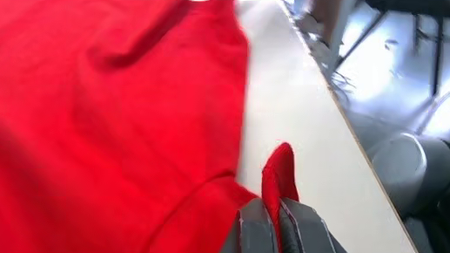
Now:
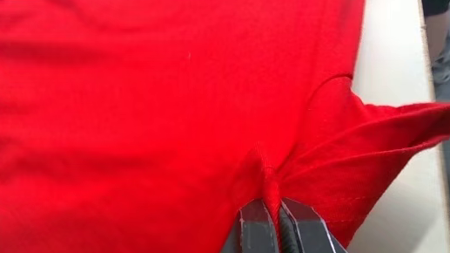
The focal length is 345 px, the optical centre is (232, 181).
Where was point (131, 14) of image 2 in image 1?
[30, 123]
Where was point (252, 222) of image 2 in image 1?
on the gripper
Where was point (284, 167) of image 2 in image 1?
out of view
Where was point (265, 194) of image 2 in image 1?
on the gripper
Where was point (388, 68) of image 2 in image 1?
[310, 134]
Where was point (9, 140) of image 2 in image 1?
out of view
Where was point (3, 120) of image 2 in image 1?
out of view
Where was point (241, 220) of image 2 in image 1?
on the gripper
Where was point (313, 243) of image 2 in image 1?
on the gripper
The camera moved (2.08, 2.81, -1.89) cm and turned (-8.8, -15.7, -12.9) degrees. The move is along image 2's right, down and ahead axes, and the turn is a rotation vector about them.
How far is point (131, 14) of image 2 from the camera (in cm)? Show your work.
In image 1: (30, 123)
Lens distortion: small
Corrected for the turn = (30, 123) rotated by (8.8, 15.7, 12.9) degrees = (157, 45)
Parallax in y = 45 - 14 = 31 px
Pixels from centre = 45 - 181 = -136 px
Depth = (focal length × move down - pixels from centre × move ahead) / parallax = (345 × 2.81 - (-136) × (-1.89)) / 31 = (969.45 - 257.04) / 31 = 712.41 / 31 = 23.0 cm
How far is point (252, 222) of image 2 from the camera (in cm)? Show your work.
In image 1: it moves with the camera, so can't triangulate
Estimated depth ≈ 7.6 cm
